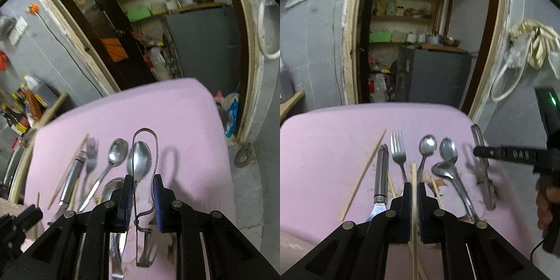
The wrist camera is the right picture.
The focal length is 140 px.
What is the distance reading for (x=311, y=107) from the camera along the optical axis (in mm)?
494

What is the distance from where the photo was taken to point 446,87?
1.045 m

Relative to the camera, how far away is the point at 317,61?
376mm

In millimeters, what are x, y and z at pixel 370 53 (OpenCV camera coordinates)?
(-613, -1135, 1411)

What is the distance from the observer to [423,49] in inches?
31.74

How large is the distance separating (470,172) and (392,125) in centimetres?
18.7

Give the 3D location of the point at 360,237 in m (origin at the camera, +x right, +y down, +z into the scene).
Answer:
(-0.034, 0.055, 0.058)

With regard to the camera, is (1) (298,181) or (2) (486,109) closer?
(1) (298,181)

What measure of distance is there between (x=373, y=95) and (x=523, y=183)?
61.27 inches

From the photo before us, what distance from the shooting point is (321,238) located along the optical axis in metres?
0.108

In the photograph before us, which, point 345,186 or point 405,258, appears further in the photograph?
point 345,186

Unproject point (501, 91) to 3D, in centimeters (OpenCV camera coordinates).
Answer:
(49.0, -30.0, 68.5)

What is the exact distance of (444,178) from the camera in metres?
0.221

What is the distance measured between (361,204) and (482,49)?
2.951 feet

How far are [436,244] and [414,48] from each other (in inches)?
41.96

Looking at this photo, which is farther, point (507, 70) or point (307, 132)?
point (507, 70)

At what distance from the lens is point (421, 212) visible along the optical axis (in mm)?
79

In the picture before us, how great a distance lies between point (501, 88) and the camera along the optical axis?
0.671 metres

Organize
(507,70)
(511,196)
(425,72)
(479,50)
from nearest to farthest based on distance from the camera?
(511,196)
(507,70)
(479,50)
(425,72)

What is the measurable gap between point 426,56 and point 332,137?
0.851 m

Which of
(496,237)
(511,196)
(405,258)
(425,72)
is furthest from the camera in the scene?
(425,72)

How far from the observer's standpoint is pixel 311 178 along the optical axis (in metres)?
0.168

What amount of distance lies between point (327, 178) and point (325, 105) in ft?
1.675
